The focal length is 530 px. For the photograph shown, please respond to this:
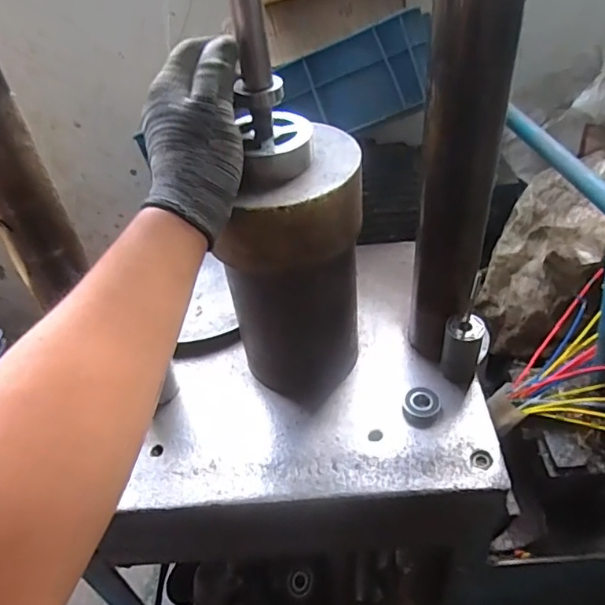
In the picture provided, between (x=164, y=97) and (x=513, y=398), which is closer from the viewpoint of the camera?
(x=164, y=97)

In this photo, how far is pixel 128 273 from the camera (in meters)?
0.326

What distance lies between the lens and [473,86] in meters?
0.401

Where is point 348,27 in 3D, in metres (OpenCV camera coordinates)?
(0.063, -0.376, 0.730)

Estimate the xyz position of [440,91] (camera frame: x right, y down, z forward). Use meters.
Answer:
(0.108, -0.165, 0.416)

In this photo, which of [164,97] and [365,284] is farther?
[365,284]

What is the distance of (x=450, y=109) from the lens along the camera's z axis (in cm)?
42.1

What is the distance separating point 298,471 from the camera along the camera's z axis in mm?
520

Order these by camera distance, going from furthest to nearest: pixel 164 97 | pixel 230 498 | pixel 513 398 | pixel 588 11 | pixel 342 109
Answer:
pixel 588 11 > pixel 342 109 > pixel 513 398 > pixel 230 498 > pixel 164 97

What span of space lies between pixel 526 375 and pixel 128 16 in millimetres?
860

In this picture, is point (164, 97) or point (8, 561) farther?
point (164, 97)

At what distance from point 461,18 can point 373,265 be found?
40.2 cm

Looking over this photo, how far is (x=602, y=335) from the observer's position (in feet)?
1.889

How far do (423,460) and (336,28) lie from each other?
22.66 inches

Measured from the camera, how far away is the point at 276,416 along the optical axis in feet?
1.866

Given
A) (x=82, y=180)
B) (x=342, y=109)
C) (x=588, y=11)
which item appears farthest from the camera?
(x=82, y=180)

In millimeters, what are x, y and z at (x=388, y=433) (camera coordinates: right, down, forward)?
(88, 134, 544)

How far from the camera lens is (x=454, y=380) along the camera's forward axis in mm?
578

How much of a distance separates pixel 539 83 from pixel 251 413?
2.869 ft

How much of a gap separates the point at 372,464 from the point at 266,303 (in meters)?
0.188

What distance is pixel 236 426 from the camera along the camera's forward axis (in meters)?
0.566

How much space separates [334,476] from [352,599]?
15.30 inches

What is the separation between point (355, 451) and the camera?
0.530m
